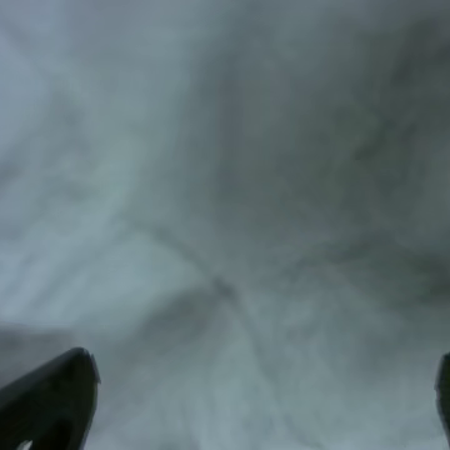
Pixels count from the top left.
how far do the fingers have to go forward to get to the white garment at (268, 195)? about 88 mm
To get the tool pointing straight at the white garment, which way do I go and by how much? 0 mm right, 11 mm up
